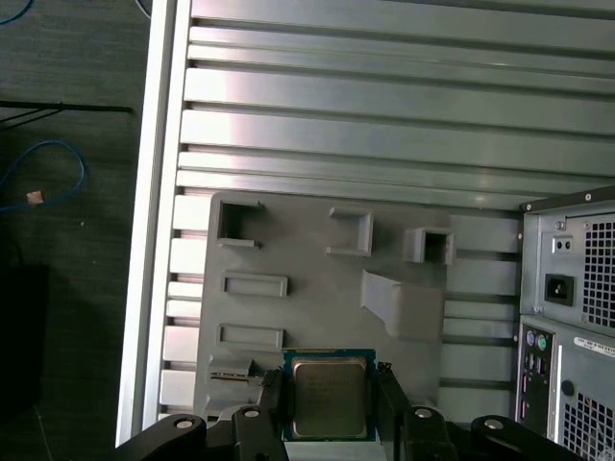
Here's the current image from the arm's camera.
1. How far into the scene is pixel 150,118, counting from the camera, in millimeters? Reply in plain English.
The z-distance from the camera to pixel 150,118 is 350 mm.
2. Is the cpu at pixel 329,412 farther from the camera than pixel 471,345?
Nope.
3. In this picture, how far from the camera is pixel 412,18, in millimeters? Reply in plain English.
The estimated depth of pixel 412,18 from the camera is 358 mm.
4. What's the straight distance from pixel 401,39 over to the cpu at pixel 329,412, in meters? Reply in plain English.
The cpu at pixel 329,412 lies at a distance from pixel 401,39 of about 0.339 m.
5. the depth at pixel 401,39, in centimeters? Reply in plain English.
Relative to the camera, pixel 401,39 sits at a depth of 35.8 cm.
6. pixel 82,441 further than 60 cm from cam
Yep.
